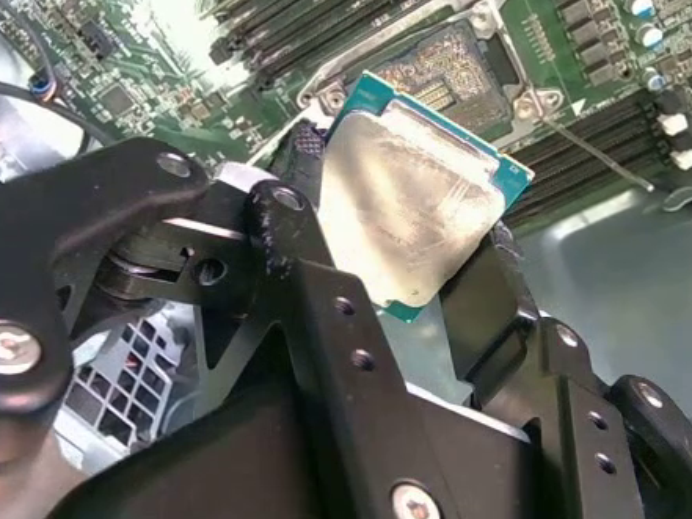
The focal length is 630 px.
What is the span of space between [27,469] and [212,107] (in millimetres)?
239

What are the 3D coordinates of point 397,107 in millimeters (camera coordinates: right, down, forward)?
(11, -33, 133)

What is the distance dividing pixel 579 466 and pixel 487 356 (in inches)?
1.92

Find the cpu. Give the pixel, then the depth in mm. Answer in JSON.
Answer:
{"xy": [411, 207], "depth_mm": 141}

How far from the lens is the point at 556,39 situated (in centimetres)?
25.7

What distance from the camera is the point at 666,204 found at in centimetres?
28.2

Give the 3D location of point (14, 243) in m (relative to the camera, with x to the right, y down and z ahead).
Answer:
(-0.039, -0.002, 0.073)

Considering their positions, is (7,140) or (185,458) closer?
(185,458)

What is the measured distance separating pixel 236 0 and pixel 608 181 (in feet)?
0.620

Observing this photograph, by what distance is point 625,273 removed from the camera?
0.889 ft

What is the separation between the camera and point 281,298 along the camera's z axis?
9.0cm

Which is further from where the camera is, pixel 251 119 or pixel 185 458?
pixel 251 119

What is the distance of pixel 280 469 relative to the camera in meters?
0.067

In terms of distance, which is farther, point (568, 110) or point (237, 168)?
point (568, 110)

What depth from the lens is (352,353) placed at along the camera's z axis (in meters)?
0.079

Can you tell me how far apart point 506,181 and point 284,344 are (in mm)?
75

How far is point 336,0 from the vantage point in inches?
9.79

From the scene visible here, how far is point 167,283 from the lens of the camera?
0.339 feet
